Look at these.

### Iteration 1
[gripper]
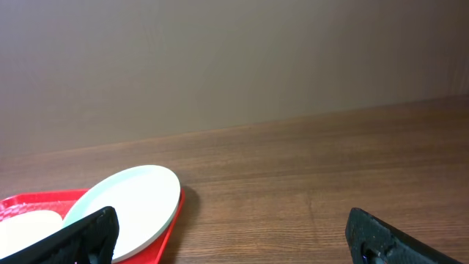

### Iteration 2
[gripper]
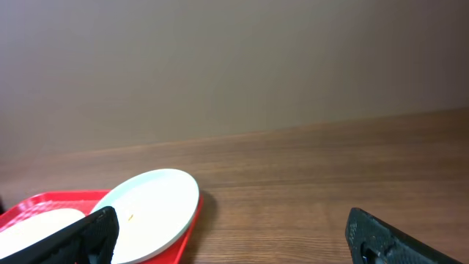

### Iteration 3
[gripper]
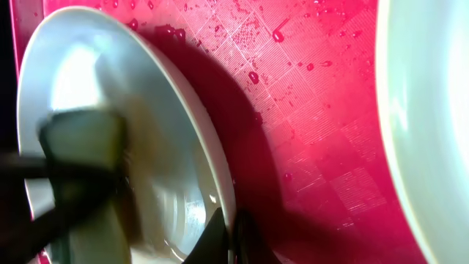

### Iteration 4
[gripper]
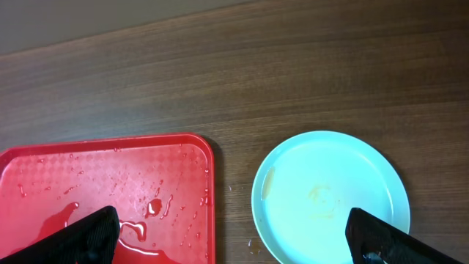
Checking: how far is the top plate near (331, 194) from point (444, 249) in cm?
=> My estimate is 13.8 centimeters.
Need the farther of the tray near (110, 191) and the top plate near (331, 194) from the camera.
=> The tray, it's more distant.
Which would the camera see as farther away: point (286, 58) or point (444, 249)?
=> Point (286, 58).
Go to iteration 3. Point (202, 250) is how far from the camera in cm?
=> 6.1 centimeters from the camera.
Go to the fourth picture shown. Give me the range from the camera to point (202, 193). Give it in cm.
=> Roughly 34.9 centimeters from the viewpoint.
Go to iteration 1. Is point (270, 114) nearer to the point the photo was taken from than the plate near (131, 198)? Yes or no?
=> No
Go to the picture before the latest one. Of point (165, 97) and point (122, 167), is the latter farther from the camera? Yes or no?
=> Yes
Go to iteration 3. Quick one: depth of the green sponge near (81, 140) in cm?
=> I'd estimate 10.9 centimeters.
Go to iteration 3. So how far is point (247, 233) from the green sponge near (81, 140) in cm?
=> Close to 8.8 centimeters.
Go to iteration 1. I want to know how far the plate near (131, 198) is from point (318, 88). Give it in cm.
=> 48.0 centimeters or so.
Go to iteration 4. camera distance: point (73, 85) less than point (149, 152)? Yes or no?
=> No
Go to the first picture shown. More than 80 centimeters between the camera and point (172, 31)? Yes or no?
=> No
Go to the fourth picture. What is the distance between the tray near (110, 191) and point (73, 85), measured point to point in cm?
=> 23.2 centimeters
